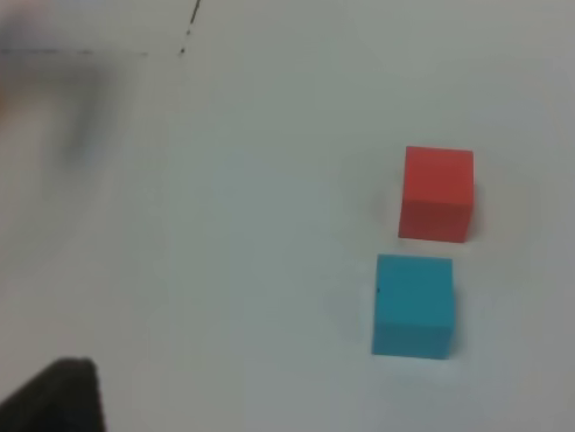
the spot at (230, 385)/the spot at (83, 244) farther from lens: spot at (83, 244)
the spot at (383, 30) depth from viewpoint (cm): 54
Euclidean the spot at (153, 374)–the spot at (230, 385) (cm): 4
which nearer the spot at (153, 374) vs the spot at (483, 68): spot at (153, 374)
the spot at (307, 362) z-depth (cm): 37
distance from camera to the spot at (306, 329) (cm): 38
